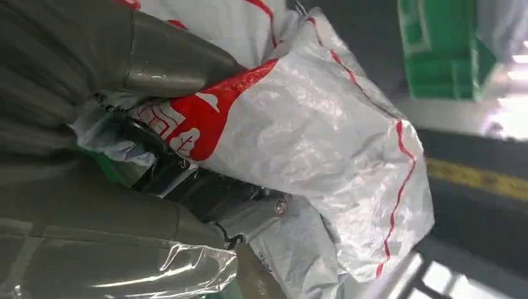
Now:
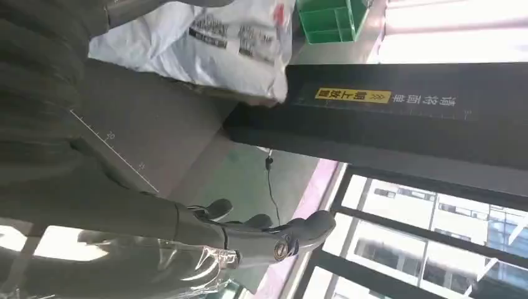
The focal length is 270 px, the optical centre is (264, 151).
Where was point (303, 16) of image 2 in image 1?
[410, 68]
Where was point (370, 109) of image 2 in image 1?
[504, 202]
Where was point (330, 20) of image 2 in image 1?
[444, 74]
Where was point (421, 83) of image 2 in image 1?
out of view
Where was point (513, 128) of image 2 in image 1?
out of view
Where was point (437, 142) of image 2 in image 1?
out of view
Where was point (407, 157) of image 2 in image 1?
out of view
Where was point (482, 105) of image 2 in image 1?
out of view
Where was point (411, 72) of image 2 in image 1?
out of view
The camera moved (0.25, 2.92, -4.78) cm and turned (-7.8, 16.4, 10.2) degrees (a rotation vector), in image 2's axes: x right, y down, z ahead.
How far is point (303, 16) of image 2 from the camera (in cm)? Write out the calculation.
Same point in image 1: (410, 68)
Lens distortion: small
Corrected for the turn = (410, 68) rotated by (7.8, -16.4, -10.2) degrees = (308, 19)
Parallax in x = 308 - 303 = 5 px, too small to triangulate
Depth by eye ~ 50.1 cm
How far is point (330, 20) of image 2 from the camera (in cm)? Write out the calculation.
Same point in image 1: (444, 74)
Lens distortion: small
Corrected for the turn = (444, 74) rotated by (7.8, -16.4, -10.2) degrees = (337, 23)
Parallax in x = 337 - 330 = 7 px, too small to triangulate
Depth by eye ~ 49.7 cm
